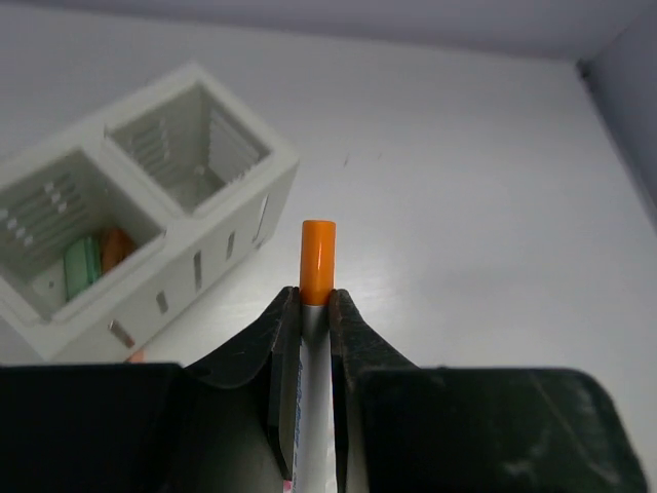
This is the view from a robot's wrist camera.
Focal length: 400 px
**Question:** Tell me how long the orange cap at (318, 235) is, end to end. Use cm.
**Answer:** The true length of the orange cap at (318, 235), not its pixel size, is 2.9 cm.

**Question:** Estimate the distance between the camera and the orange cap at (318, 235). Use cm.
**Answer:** From the viewpoint of this photo, the orange cap at (318, 235) is 14.2 cm away.

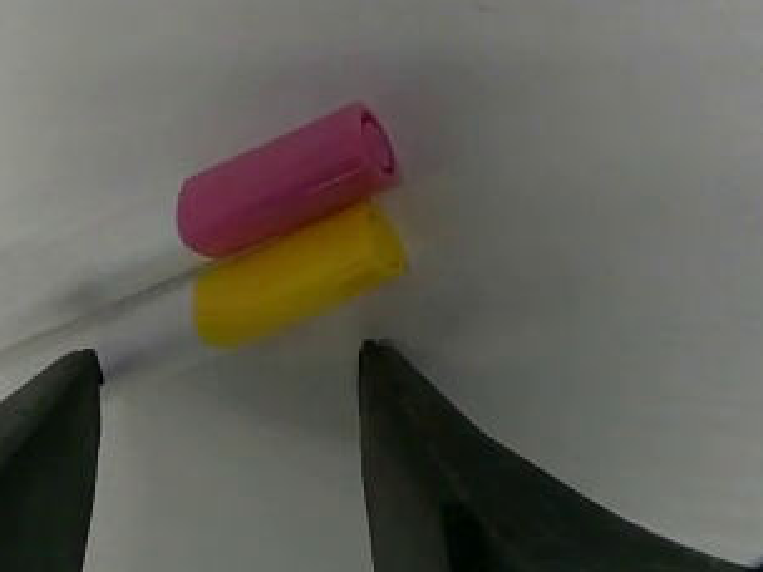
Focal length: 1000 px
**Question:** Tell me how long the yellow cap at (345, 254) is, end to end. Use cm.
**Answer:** The true length of the yellow cap at (345, 254), not its pixel size, is 3.1 cm.

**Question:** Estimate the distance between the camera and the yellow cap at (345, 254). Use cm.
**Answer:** From the viewpoint of this photo, the yellow cap at (345, 254) is 13.1 cm away.

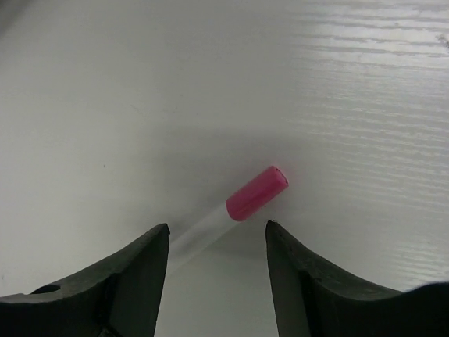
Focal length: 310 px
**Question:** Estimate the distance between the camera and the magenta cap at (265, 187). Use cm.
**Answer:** From the viewpoint of this photo, the magenta cap at (265, 187) is 14.5 cm away.

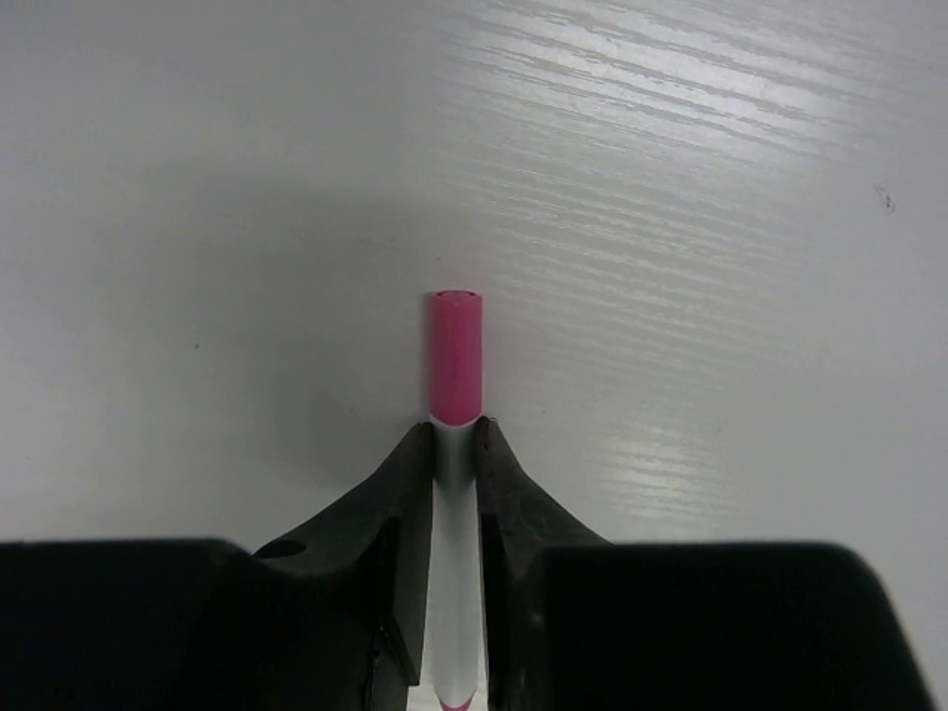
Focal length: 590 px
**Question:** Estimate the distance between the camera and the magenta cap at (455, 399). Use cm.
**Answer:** From the viewpoint of this photo, the magenta cap at (455, 399) is 14.2 cm away.

